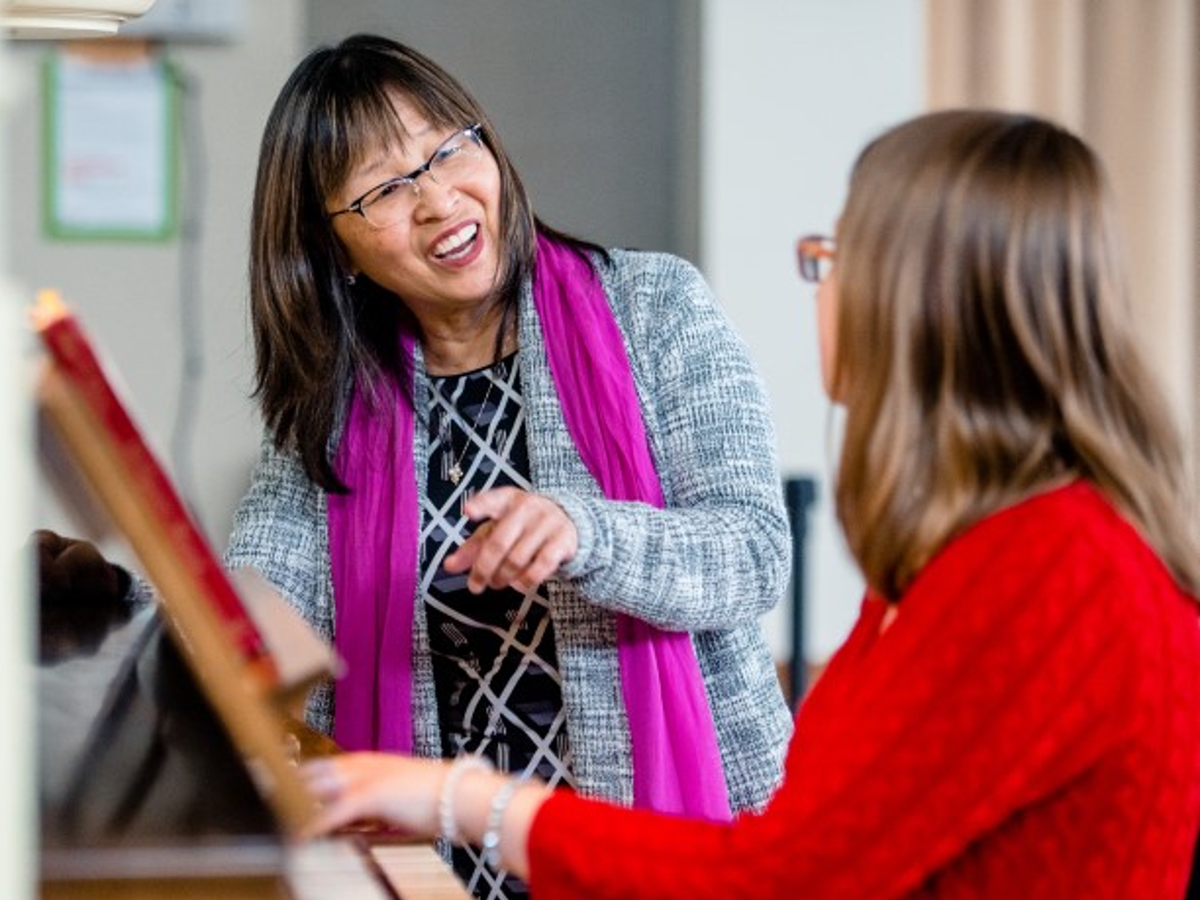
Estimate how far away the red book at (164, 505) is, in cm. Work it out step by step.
Edge pixels: (39, 297), (270, 689)
True span ≈ 26.9 cm
Span in the image = sqrt((270 - 39)^2 + (689 - 297)^2) = 455 px
Focal length ≈ 3370 px
Distance from the camera = focal length * true span / span in the image = 3370 * 26.9 / 455 = 199.2 cm
